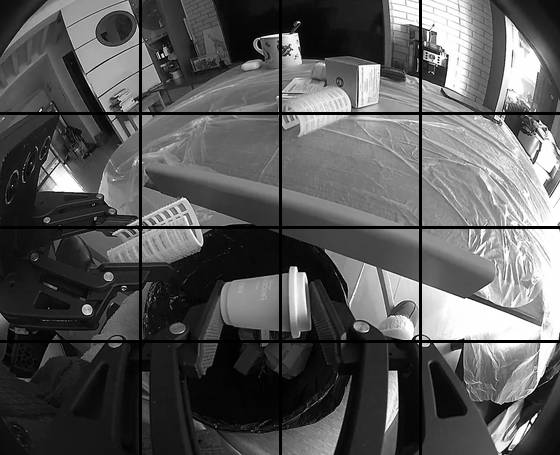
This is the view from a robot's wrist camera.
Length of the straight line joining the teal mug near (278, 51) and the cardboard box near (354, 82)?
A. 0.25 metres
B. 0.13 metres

A

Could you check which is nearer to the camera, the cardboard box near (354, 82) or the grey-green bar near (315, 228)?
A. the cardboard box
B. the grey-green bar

B

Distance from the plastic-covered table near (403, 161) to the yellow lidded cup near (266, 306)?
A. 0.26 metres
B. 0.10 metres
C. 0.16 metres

C

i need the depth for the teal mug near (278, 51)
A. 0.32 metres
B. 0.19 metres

A

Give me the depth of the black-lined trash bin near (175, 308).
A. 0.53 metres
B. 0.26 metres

B

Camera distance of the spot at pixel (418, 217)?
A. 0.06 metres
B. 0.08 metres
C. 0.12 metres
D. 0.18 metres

C

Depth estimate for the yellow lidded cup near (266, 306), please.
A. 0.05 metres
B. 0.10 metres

B

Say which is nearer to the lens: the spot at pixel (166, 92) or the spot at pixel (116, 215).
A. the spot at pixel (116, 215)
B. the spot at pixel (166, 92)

A

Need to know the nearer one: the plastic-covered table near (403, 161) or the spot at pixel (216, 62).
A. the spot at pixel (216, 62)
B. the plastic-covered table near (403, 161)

B

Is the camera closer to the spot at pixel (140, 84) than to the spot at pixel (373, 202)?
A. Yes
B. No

B

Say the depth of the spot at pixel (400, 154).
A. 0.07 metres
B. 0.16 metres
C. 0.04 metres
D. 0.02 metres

B

